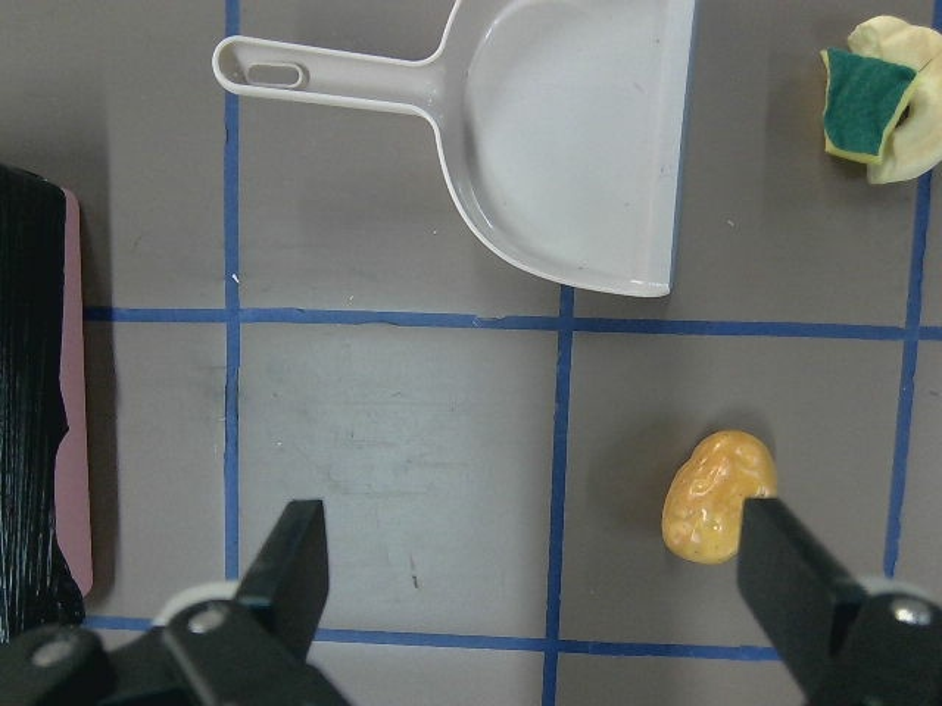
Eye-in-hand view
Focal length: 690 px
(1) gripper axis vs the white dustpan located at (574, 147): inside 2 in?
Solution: nope
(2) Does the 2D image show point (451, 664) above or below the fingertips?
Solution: Below.
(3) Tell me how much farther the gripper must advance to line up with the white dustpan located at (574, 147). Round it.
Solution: About 13 in.
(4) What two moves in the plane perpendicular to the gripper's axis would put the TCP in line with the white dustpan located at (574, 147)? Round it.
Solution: Right by 2 in, up by 4 in.
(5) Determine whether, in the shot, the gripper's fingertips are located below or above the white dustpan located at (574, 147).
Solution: Below.
